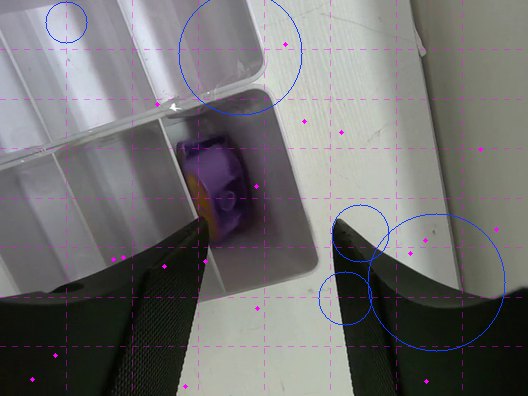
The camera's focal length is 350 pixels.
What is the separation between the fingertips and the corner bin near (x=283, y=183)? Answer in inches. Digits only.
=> 1.3
